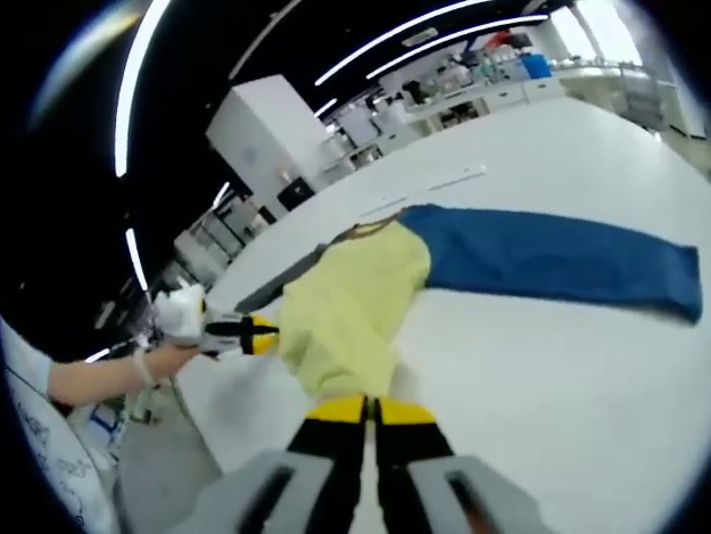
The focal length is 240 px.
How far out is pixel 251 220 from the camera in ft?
15.657

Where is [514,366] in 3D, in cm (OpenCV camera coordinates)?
(10.8, 6.6, 12.6)

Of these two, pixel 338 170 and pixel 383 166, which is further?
pixel 338 170

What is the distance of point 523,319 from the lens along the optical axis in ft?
0.473

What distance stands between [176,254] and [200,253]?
0.650m

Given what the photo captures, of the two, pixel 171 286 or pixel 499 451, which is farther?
pixel 171 286

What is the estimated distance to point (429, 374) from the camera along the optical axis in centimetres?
16.8

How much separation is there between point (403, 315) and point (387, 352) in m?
0.049

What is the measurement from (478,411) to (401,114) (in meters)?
2.553

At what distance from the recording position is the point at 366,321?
0.247 metres

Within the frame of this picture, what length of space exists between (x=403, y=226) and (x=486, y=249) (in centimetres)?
16.4

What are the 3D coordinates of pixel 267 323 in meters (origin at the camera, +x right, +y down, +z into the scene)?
(-0.144, 0.091, 0.364)

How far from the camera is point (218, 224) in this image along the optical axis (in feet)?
17.029

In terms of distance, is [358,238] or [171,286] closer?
[358,238]

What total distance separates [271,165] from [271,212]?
77.5 centimetres

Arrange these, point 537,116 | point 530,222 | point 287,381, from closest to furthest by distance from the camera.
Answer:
point 530,222, point 287,381, point 537,116

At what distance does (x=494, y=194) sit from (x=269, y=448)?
45.3cm

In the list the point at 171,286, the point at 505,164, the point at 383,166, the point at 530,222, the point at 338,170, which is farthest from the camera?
the point at 171,286

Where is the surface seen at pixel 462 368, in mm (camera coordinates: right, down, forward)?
(79, 74, 153)

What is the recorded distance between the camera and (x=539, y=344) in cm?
12.2

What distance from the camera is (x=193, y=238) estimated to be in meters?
4.838

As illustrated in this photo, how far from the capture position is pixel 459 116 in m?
3.689

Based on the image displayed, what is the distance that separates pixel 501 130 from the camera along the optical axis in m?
0.481
